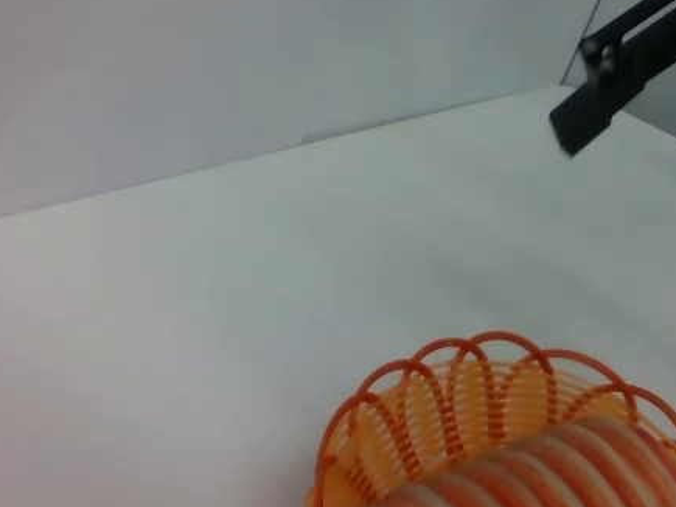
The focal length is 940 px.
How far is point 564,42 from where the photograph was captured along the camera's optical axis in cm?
87.7

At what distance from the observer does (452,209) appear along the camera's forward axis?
0.633m

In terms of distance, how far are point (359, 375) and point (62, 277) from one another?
15.2 cm

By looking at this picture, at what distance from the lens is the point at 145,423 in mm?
400

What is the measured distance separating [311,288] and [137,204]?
112 mm

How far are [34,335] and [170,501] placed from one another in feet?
0.358

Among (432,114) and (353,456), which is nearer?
(353,456)

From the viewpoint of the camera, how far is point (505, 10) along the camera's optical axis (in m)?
0.758

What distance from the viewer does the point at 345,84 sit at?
2.122 feet

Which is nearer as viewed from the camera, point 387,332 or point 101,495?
point 101,495

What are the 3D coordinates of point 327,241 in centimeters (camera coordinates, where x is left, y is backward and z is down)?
(0.6, -55.7, -0.7)

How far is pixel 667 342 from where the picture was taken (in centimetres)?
55.8

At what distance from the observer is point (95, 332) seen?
1.445ft

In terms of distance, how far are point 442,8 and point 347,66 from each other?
100 millimetres

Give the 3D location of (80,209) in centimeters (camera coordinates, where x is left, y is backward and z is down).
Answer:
(14.0, -51.7, -2.4)

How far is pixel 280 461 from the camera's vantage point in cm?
40.2

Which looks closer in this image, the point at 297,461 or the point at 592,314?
the point at 297,461

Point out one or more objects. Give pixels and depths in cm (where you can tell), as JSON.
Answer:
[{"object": "basket", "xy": [376, 437], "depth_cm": 39.0}, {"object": "bread", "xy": [535, 501]}]
